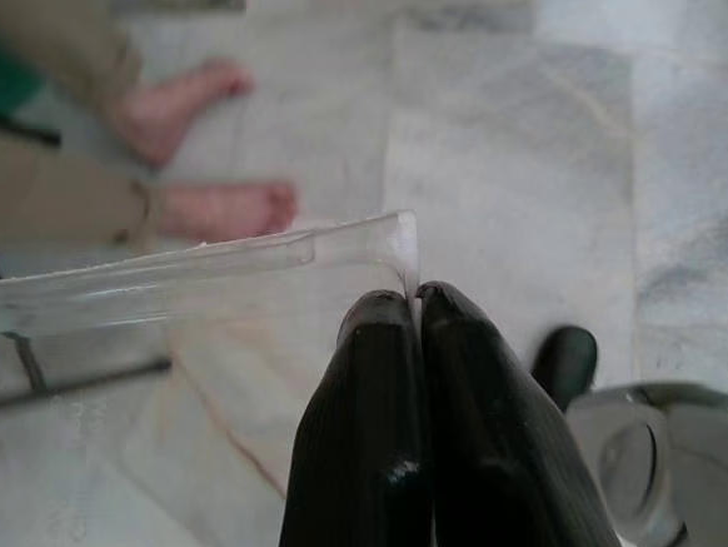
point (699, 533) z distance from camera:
25cm
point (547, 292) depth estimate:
64cm
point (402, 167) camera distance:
70cm
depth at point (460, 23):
71cm
